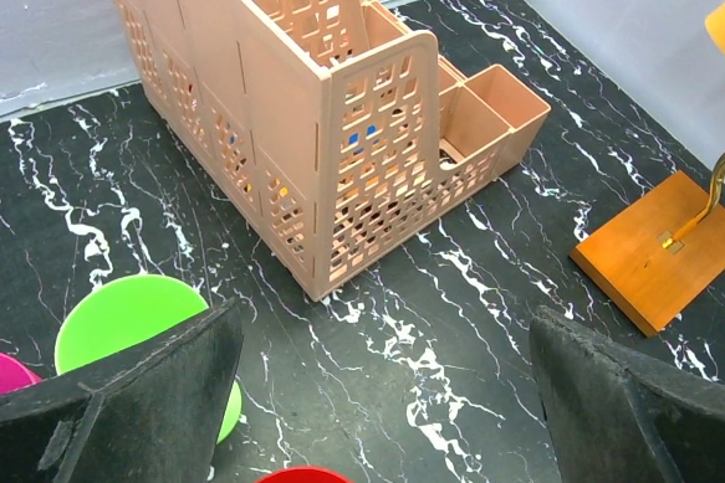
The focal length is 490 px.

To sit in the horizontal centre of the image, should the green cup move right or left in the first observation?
right
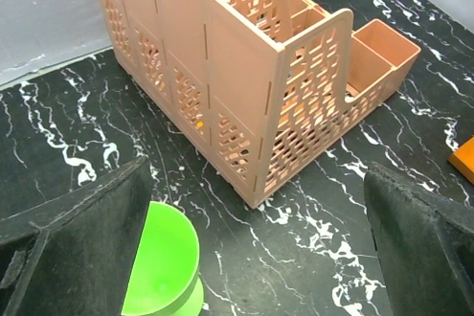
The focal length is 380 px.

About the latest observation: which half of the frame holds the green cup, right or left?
left
